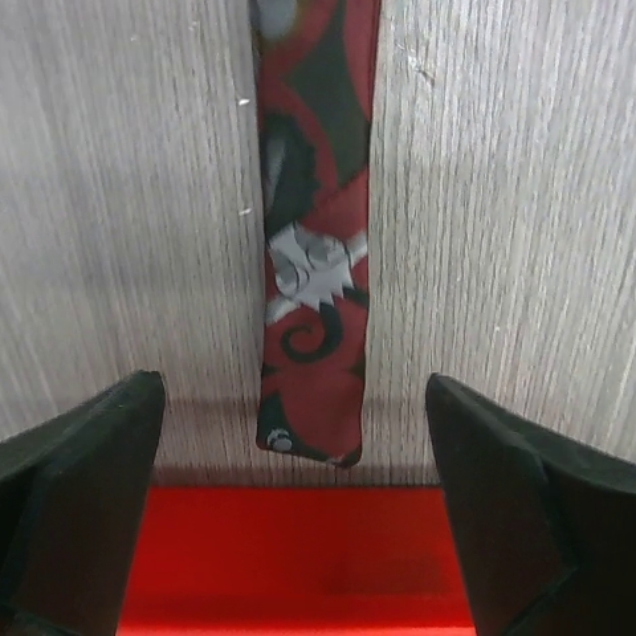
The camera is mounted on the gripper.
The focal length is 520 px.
### Report the depth value at the fabric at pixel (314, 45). (Unit: centimeters) Round it.
13 cm

### Is the robot's tool lined up with the fabric, allowing 4 cm of error?
no

